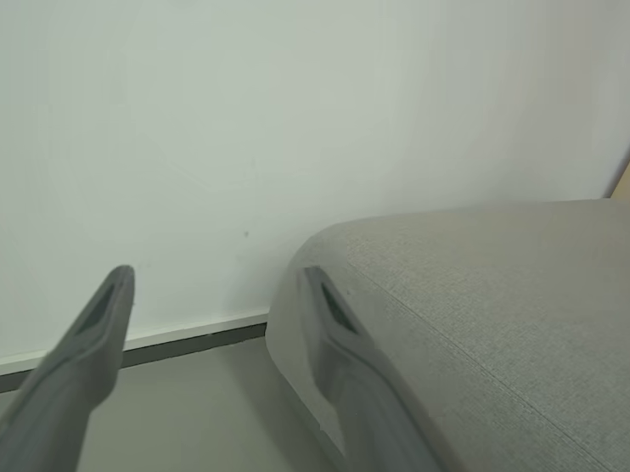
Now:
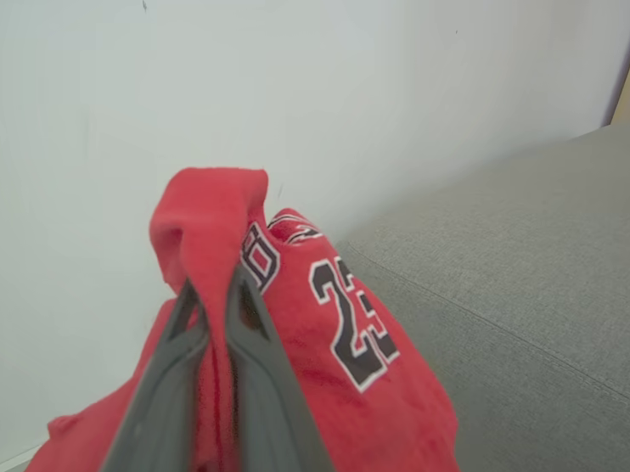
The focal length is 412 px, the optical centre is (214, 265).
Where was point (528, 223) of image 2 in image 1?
[475, 247]
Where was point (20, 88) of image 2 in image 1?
[69, 46]
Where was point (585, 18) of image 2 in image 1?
[595, 91]
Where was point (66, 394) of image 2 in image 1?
[52, 317]
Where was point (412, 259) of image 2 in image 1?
[366, 255]
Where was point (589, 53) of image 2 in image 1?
[595, 125]
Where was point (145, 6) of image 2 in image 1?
[184, 0]
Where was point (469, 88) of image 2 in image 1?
[467, 132]
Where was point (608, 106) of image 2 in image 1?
[610, 180]
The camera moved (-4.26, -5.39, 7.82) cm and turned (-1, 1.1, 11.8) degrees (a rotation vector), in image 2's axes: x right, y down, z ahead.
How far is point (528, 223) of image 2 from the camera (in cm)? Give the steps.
Match in image 1: (475, 247)
Lens distortion: too large to triangulate
Depth by eye ≈ 47.7 cm
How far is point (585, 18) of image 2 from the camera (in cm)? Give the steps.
Match in image 1: (595, 91)
Lens distortion: too large to triangulate
Depth by eye ≈ 87.9 cm
